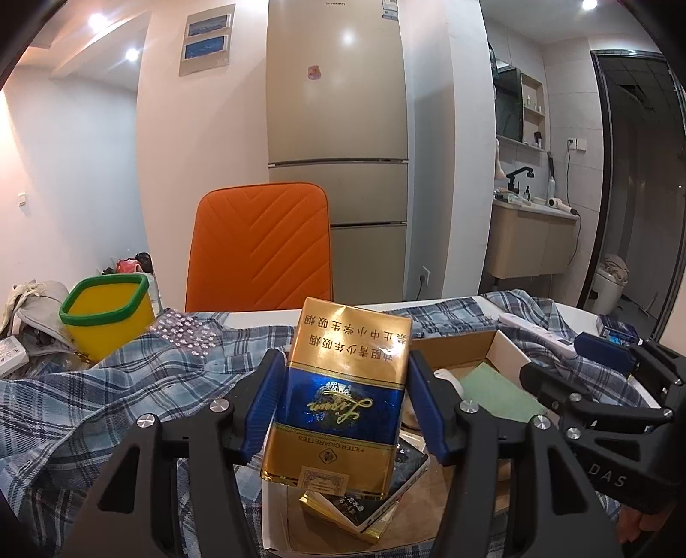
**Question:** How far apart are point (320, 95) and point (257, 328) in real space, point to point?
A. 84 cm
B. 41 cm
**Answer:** A.

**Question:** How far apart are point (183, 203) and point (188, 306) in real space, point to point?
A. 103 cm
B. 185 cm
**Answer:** A.

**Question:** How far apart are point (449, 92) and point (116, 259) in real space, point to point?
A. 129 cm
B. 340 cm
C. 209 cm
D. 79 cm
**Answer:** B.

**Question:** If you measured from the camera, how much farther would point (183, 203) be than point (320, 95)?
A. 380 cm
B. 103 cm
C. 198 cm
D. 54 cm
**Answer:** D.

